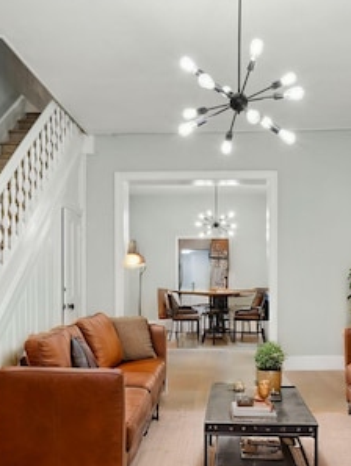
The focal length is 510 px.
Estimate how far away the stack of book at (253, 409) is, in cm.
297.1
